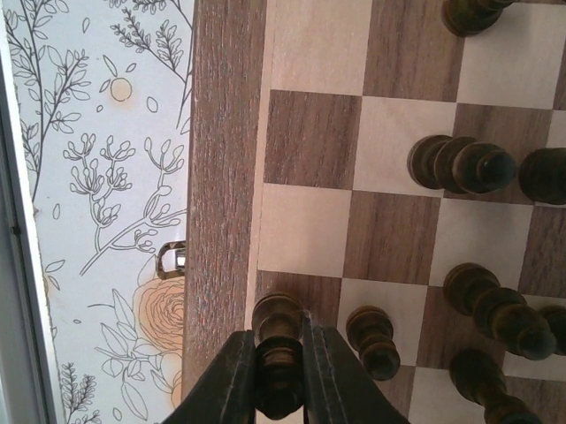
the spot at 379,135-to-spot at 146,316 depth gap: 4.0 cm
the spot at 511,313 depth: 9.7 cm
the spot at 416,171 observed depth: 12.2 cm
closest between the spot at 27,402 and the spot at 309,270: The spot at 309,270
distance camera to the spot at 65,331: 16.8 cm
